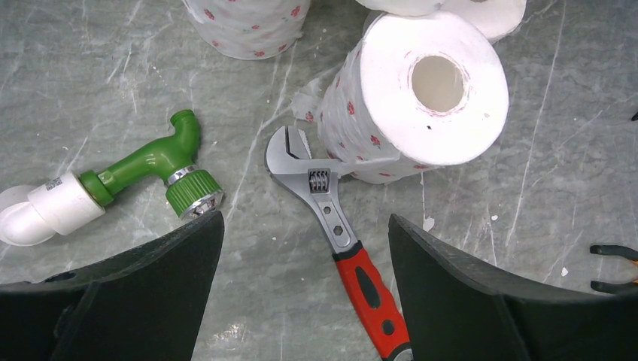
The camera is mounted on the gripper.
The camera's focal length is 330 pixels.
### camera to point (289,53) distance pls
31.3 cm

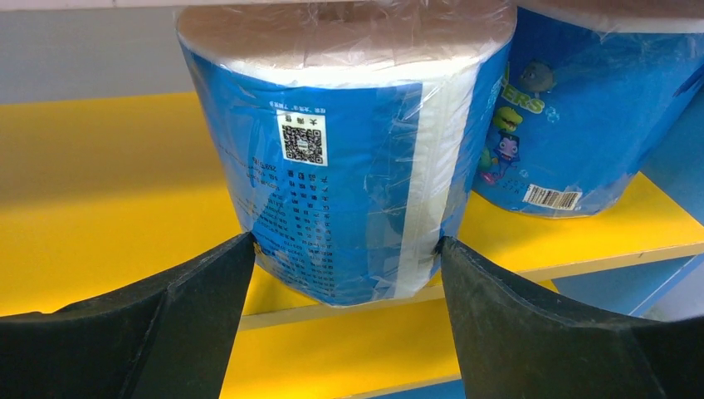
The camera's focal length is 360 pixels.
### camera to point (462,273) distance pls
11.6 cm

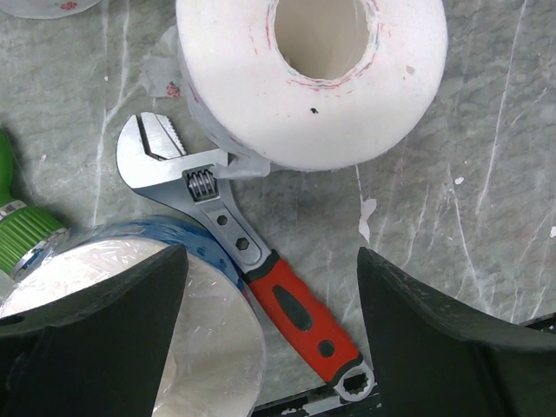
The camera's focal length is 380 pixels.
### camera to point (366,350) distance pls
28.8 cm

